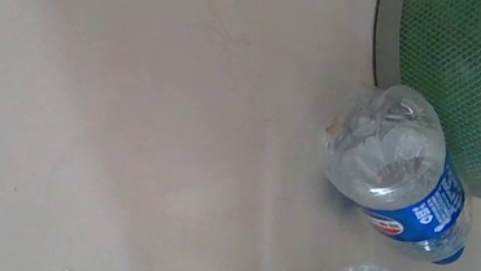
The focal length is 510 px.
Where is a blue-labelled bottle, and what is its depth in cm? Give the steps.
Position in the image: (385, 152)
Opposite edges: (367, 213), (444, 140)
Apparent size = √((444 − 367)² + (213 − 140)²) = 106 px
Actual size ≈ 5.5 cm
Depth = focal length × actual size / apparent size = 510 × 5.5 / 106 = 26.5 cm
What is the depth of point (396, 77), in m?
0.31
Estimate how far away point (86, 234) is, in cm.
21.5
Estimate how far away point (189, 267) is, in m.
0.25
